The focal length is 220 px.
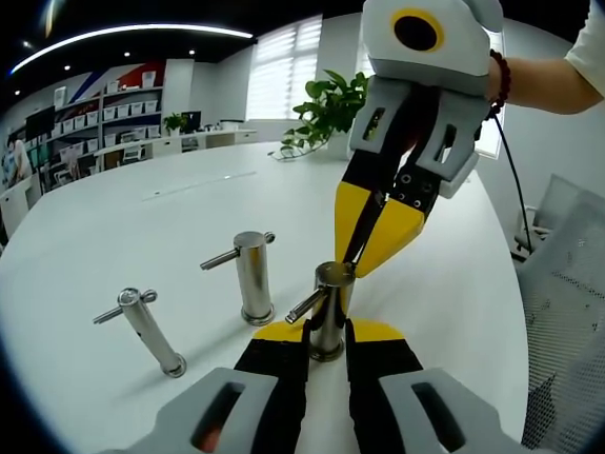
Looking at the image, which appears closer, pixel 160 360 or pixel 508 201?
pixel 160 360

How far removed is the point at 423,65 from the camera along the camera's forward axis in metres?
0.081

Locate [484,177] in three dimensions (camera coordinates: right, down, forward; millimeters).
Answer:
(1819, -494, 1644)

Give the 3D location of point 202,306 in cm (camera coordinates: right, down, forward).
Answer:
(-8.0, 6.2, 15.6)

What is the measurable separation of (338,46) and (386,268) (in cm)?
316.3

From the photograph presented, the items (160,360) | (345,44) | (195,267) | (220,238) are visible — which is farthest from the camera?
(345,44)

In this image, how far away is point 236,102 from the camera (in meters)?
4.111

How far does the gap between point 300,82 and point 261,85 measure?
1039 mm

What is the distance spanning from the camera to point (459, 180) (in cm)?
9.2

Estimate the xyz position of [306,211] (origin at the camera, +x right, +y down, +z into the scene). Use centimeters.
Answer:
(0.6, -2.4, 33.7)

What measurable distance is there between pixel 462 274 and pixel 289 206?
0.261 m

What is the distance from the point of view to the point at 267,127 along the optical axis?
3.586m

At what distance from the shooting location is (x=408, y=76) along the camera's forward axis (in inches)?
3.89

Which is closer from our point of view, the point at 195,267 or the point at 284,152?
the point at 195,267

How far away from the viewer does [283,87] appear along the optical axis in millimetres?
3172

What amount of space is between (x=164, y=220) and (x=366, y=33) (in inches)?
12.73

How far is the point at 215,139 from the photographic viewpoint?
3436 millimetres

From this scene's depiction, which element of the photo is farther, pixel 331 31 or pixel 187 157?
pixel 331 31

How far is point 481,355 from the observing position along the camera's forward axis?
10.5cm

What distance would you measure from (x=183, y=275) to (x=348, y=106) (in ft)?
2.441

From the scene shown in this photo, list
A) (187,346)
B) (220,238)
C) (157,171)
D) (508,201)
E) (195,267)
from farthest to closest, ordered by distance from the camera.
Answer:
1. (508,201)
2. (157,171)
3. (220,238)
4. (195,267)
5. (187,346)

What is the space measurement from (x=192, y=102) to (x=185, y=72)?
32.79 inches

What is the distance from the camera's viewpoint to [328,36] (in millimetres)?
2235
